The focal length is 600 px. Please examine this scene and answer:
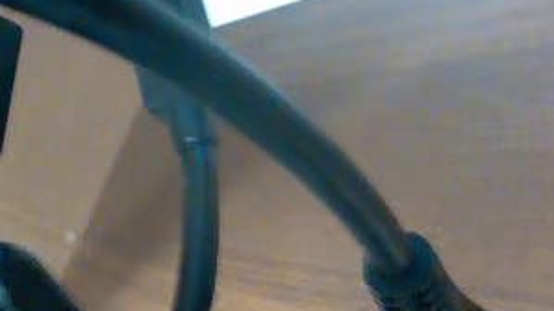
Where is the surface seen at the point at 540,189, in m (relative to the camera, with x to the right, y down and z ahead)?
(0.202, 0.028, 0.494)

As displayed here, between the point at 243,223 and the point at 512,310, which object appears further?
the point at 243,223

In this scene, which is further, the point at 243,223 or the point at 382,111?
the point at 243,223

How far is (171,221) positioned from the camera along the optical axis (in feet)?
2.790

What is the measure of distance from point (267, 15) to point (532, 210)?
56.3 centimetres

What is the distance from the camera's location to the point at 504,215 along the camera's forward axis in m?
0.503

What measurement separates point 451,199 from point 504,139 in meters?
0.066

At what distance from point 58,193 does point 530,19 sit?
769mm

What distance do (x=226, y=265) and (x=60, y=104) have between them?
1.641ft

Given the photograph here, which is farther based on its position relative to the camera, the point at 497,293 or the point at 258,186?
the point at 258,186

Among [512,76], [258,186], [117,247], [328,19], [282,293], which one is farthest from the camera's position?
[117,247]

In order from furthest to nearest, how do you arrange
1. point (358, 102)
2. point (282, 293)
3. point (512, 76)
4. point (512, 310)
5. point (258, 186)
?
point (258, 186)
point (358, 102)
point (282, 293)
point (512, 76)
point (512, 310)

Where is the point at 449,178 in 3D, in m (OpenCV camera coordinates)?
(0.151, 0.022, 0.559)

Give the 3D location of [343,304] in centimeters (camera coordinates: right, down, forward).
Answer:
(6.1, 14.0, 56.6)

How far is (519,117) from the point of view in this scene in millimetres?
541

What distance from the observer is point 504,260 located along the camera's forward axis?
483 mm

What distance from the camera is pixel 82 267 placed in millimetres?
980

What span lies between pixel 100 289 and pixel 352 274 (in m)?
0.482

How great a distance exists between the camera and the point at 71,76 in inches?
41.09

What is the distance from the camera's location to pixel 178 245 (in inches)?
31.94

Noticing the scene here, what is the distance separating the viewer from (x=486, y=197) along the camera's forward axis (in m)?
0.522

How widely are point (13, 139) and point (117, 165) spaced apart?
0.189m

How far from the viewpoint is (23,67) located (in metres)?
0.988
